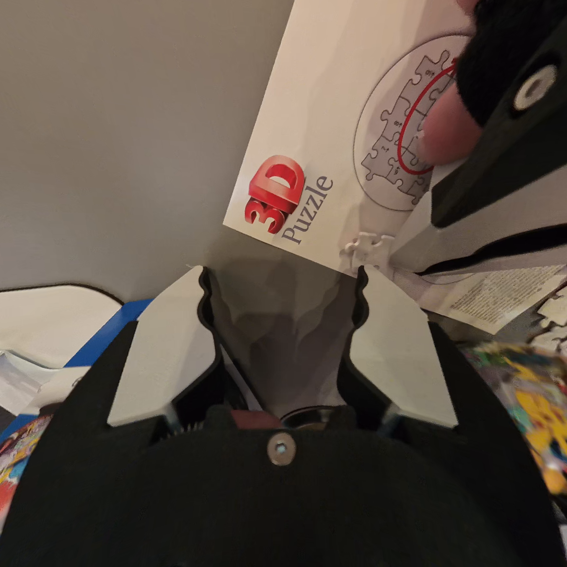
I'd like the distance from the camera to point (349, 347). Tell me briefly.

About 76 mm from the camera.

I'd like the distance from the camera to point (222, 225). Tell me briefly.

About 126 mm from the camera.

I'd like the distance from the camera to the blue box seen at (101, 331). Tell me briefly.

About 134 mm from the camera.

